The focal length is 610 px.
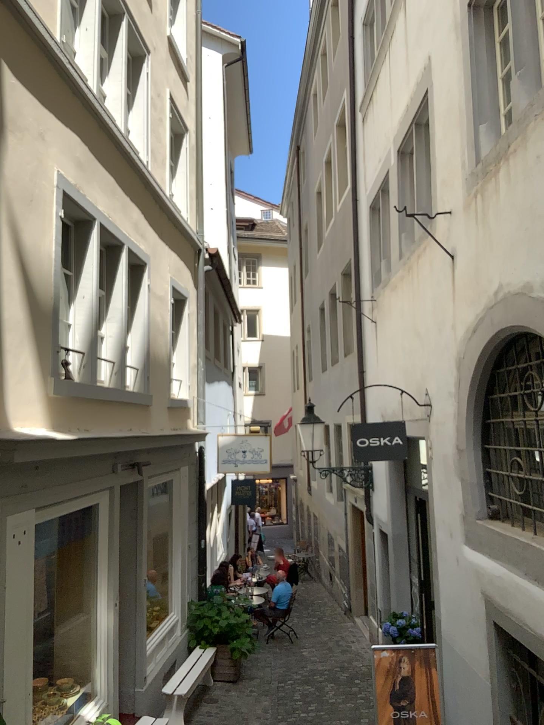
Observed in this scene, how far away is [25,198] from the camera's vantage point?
4.33 meters

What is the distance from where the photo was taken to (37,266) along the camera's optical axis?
4434 mm

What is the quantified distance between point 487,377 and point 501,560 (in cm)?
139

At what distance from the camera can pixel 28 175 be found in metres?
4.40

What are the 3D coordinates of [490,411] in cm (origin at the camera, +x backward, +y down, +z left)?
(-479, 40, -171)

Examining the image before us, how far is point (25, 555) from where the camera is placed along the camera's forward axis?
407 cm

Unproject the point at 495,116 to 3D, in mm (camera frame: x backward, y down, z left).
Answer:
(-4379, -1757, -1601)

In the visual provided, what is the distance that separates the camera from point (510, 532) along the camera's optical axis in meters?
4.45

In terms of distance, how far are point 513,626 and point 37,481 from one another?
3619 mm

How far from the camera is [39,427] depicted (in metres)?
4.38

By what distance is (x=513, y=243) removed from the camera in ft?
13.5

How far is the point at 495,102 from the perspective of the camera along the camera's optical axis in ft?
14.4

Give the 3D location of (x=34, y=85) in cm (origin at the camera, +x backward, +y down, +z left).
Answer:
(-482, -218, 189)

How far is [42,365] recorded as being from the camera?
4.47m
